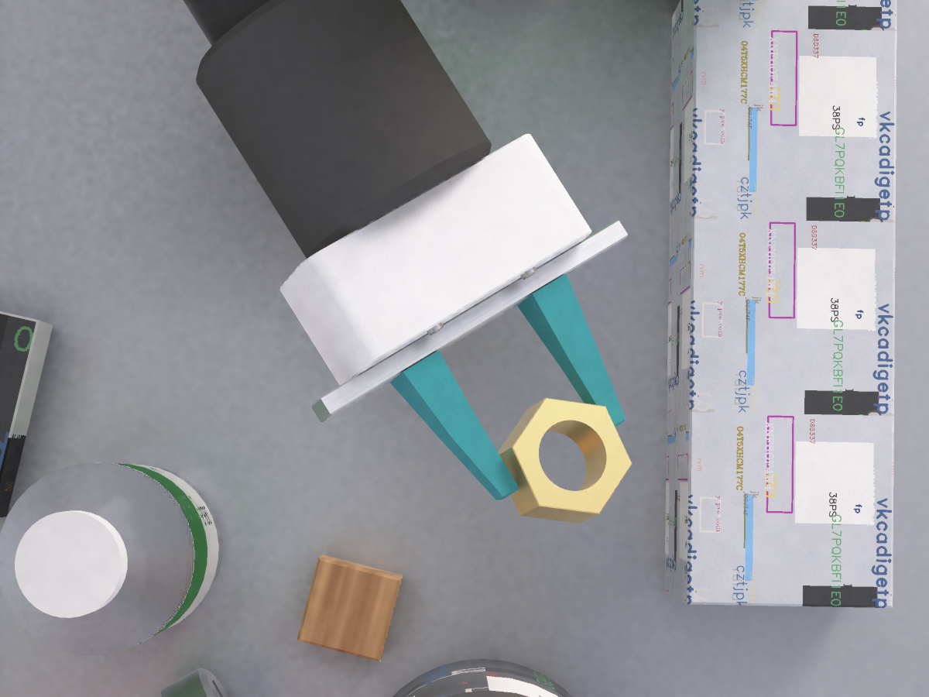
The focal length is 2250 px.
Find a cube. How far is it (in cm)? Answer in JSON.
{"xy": [350, 608], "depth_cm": 75.0}
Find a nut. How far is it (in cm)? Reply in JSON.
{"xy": [594, 448], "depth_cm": 65.8}
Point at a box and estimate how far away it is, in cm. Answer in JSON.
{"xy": [781, 303], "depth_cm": 71.0}
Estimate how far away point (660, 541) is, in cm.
78.1
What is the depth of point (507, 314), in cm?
78.5
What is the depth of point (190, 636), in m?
0.778
